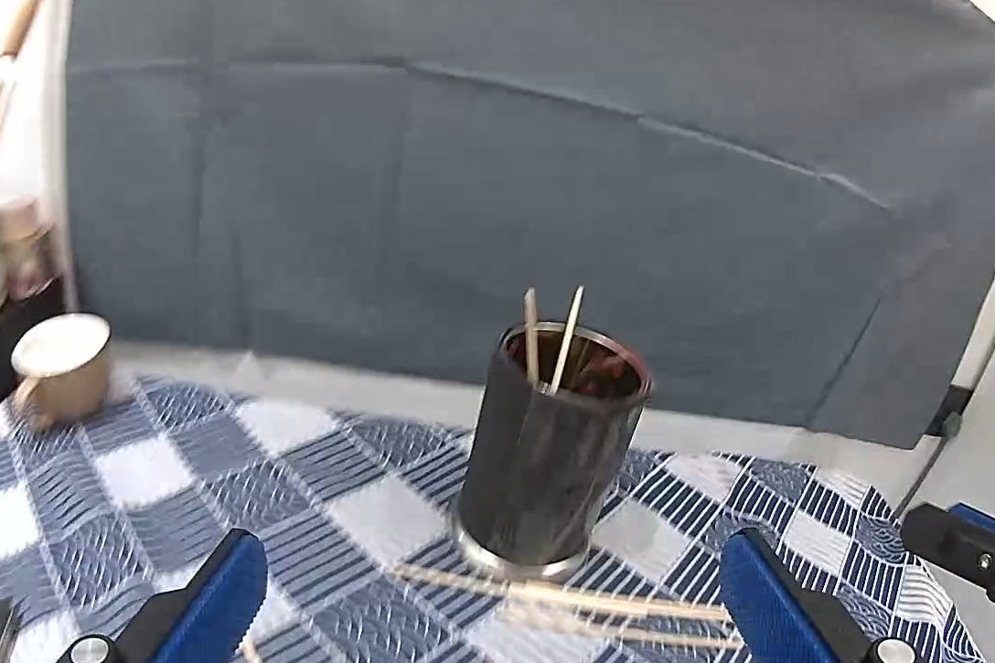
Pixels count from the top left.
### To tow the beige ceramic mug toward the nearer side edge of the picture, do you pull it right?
no

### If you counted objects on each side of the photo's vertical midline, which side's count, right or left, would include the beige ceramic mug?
left

